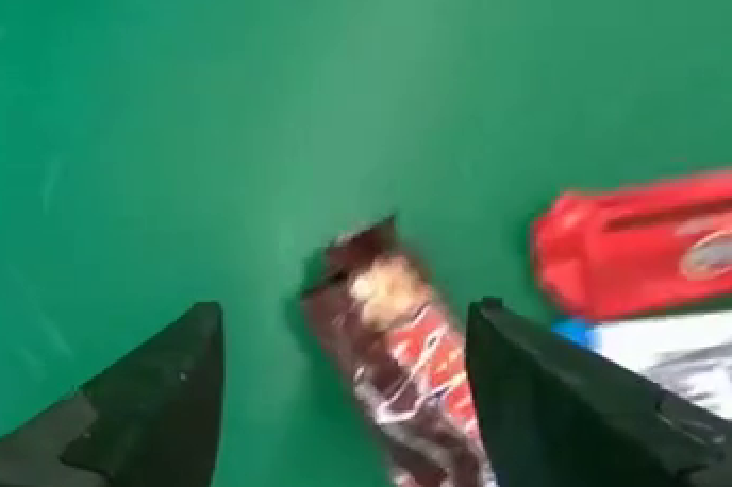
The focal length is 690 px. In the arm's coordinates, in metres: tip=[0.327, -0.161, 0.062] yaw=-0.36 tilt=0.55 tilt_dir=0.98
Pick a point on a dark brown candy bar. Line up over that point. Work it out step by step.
Dark brown candy bar: at (407, 396)
Going straight down, the gripper lands at: (288, 333)
Error right in the picture ≈ 0.023 m
Error up in the picture ≈ -0.014 m
Picture right, in the arm's axes = (cos(yaw), sin(yaw)) = (cos(-0.36), sin(-0.36)) = (0.936, -0.352)
Picture up, in the arm's axes = (-sin(yaw), cos(yaw)) = (0.352, 0.936)
Move = error right × picture right + error up × picture up = 0.023 × (0.936, -0.352) + (-0.014) × (0.352, 0.936) = (0.017, -0.021) m
Target = tip + move = (0.327, -0.161) + (0.017, -0.021) = (0.344, -0.182) m
Length of the move = √(0.017² + (-0.021)²) = 0.027 m
Lined up before the move (within 0.02 m)? 0.027 ≥ 0.02, so no
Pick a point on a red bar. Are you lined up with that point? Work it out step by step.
Red bar: at (701, 237)
Going straight down, the gripper lands at: (288, 333)
Error right in the picture ≈ 0.106 m
Error up in the picture ≈ 0.024 m
Picture right, in the arm's axes = (cos(yaw), sin(yaw)) = (cos(-0.36), sin(-0.36)) = (0.936, -0.352)
Picture up, in the arm's axes = (-sin(yaw), cos(yaw)) = (0.352, 0.936)
Move = error right × picture right + error up × picture up = 0.106 × (0.936, -0.352) + 0.024 × (0.352, 0.936) = (0.108, -0.015) m
Target = tip + move = (0.327, -0.161) + (0.108, -0.015) = (0.435, -0.176) m
Length of the move = √(0.108² + (-0.015)²) = 0.109 m
Lined up (within 0.02 m)? 0.109 ≥ 0.02, so no
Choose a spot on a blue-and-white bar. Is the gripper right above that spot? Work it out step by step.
Blue-and-white bar: at (722, 351)
Going straight down, the gripper lands at: (288, 333)
Error right in the picture ≈ 0.109 m
Error up in the picture ≈ -0.006 m
Picture right, in the arm's axes = (cos(yaw), sin(yaw)) = (cos(-0.36), sin(-0.36)) = (0.936, -0.352)
Picture up, in the arm's axes = (-sin(yaw), cos(yaw)) = (0.352, 0.936)
Move = error right × picture right + error up × picture up = 0.109 × (0.936, -0.352) + (-0.006) × (0.352, 0.936) = (0.100, -0.044) m
Target = tip + move = (0.327, -0.161) + (0.100, -0.044) = (0.427, -0.205) m
Length of the move = √(0.100² + (-0.044)²) = 0.109 m
Lined up (within 0.02 m)? 0.109 ≥ 0.02, so no
